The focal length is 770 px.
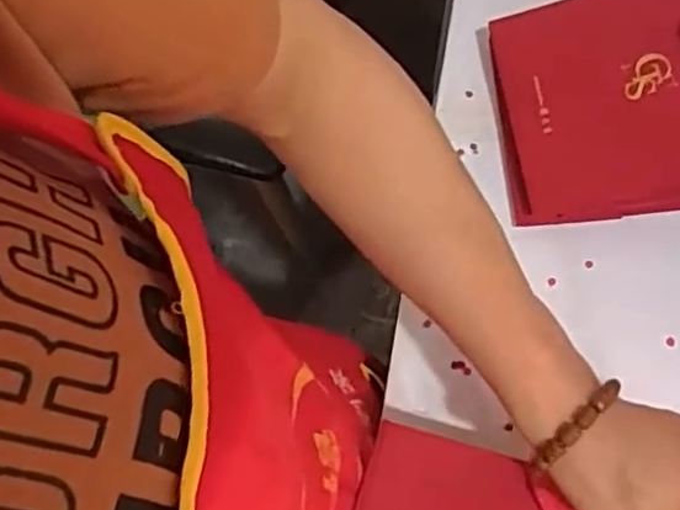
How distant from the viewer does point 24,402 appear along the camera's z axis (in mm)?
167

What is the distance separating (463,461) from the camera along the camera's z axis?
38.9 centimetres

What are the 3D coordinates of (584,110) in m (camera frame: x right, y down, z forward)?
(0.154, -0.091, 0.471)

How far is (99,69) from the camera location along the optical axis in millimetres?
248

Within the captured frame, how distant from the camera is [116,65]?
0.250 m

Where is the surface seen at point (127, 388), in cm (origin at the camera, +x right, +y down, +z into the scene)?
(-4.6, 3.0, 18.0)

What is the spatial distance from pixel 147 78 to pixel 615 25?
0.324 m

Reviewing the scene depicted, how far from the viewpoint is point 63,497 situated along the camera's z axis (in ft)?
0.550

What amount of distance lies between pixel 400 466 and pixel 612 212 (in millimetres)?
213

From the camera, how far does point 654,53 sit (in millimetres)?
458

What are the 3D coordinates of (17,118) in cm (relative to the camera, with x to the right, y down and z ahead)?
(-7.1, -3.0, 18.8)

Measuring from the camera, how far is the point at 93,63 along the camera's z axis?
0.245m

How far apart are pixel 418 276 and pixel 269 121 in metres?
0.090

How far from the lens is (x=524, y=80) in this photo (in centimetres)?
48.6

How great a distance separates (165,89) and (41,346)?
12.7 cm

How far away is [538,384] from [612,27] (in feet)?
0.857

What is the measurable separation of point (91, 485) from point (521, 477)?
261mm

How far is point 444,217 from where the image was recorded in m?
0.320
